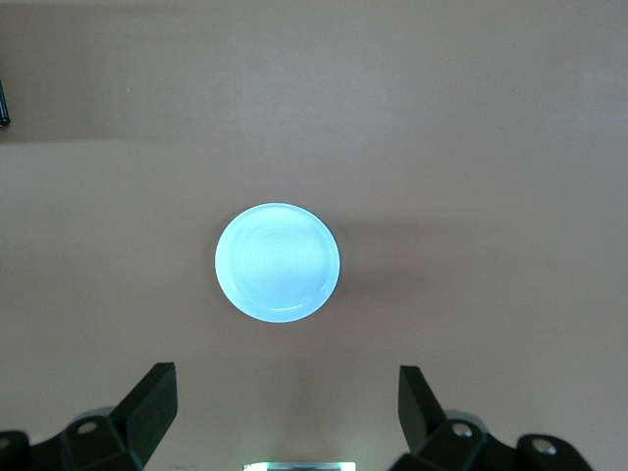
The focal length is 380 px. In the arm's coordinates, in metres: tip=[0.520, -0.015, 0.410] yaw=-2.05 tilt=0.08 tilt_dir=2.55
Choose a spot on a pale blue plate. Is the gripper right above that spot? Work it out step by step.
Pale blue plate: pixel (278, 259)
Where the gripper would land: (308, 224)
Offset right in the picture ~ -0.047 m
Offset up in the picture ~ -0.054 m
Picture right, in the arm's axes = (cos(yaw), sin(yaw)) = (cos(-2.05), sin(-2.05)) = (-0.461, -0.887)
Picture up, in the arm's axes = (-sin(yaw), cos(yaw)) = (0.887, -0.461)
Move = offset right * picture right + offset up * picture up = -0.047 * (-0.461, -0.887) + (-0.054) * (0.887, -0.461) = (-0.026, 0.067) m
New position = tip + move = (0.520, -0.015) + (-0.026, 0.067) = (0.494, 0.052) m
Distance to move = sqrt((-0.026)**2 + 0.067**2) = 0.072 m
Lined up (within 0.02 m)? 0.072 >= 0.02, so no
